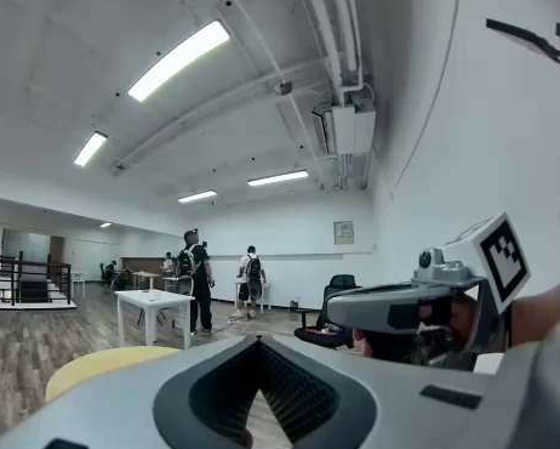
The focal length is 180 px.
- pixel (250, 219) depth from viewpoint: 5.3 m
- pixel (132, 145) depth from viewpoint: 3.0 m
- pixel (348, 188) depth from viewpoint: 4.6 m
